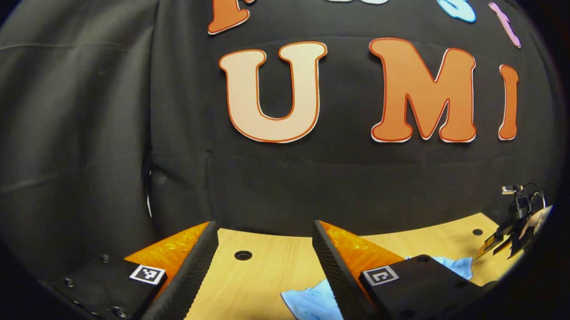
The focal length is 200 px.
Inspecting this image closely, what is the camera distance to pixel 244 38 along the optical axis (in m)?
0.51

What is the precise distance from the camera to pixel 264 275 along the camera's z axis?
18.64 inches

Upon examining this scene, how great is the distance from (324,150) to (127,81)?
651 mm

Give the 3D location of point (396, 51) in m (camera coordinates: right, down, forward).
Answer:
(0.302, -0.306, 0.391)

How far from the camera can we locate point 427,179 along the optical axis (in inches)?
20.34

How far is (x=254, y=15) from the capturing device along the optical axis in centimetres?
47.8

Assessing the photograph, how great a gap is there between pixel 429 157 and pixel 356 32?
1.476 feet

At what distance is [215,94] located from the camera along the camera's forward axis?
585 millimetres

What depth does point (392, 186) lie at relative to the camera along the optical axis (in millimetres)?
540

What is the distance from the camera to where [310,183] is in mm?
589

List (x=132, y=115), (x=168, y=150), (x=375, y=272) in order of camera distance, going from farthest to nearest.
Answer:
(x=168, y=150) → (x=132, y=115) → (x=375, y=272)

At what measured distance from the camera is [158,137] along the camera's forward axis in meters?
0.56

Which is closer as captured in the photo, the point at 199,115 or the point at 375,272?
the point at 375,272

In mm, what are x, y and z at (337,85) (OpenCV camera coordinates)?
(141, -217, 476)

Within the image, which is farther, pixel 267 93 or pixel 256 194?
pixel 256 194

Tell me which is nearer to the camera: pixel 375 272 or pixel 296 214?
pixel 375 272

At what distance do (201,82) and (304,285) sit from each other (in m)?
0.77

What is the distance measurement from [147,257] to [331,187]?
0.54 meters

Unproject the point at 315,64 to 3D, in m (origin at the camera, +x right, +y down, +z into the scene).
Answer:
(0.087, -0.285, 0.471)

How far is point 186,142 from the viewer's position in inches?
24.09

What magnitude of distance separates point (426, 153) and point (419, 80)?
23.1 cm

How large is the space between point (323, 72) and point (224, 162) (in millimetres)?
434

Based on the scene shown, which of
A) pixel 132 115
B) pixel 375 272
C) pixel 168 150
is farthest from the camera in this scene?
pixel 168 150
